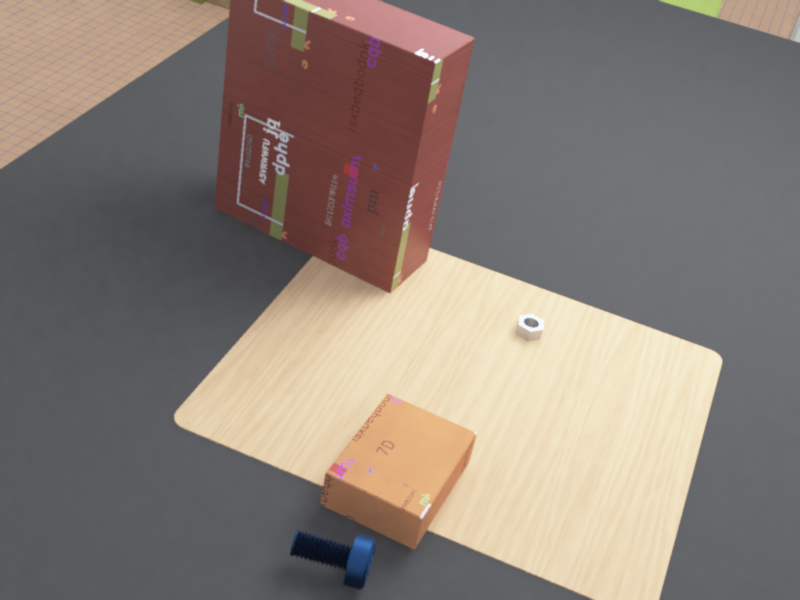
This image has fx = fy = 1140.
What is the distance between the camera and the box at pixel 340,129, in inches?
33.1 inches
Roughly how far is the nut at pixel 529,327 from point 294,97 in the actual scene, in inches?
9.7 inches
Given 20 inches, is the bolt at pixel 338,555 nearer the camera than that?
nope
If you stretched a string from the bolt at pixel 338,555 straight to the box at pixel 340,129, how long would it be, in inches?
13.0 inches
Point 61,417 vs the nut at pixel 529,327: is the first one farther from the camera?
nope
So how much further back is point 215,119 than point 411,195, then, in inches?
8.9 inches
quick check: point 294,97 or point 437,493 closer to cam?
point 437,493
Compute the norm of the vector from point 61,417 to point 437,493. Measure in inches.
9.7 inches
